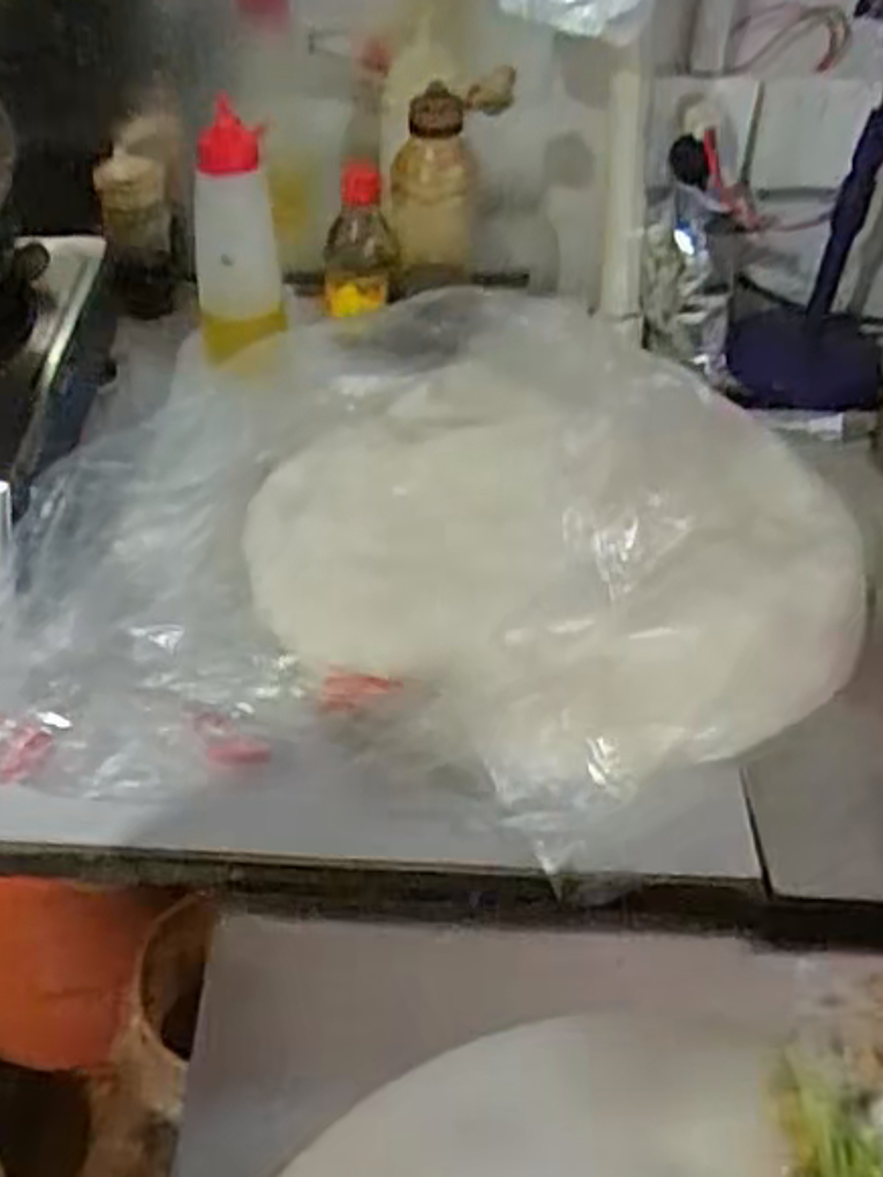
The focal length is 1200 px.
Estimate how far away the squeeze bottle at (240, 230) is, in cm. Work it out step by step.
Edges: (219, 97), (240, 355)
Real span ~ 20.4 cm
Apparent span = sqrt((240 - 219)**2 + (355 - 97)**2) = 259 px
Distance from the camera = focal length * real span / apparent span = 1200 * 20.4 / 259 = 94.5 cm
